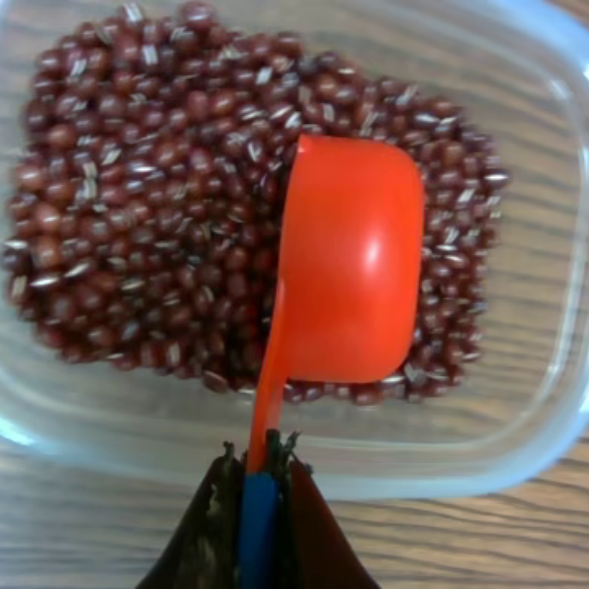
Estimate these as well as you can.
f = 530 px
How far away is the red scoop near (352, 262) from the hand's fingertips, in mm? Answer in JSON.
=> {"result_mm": 46}
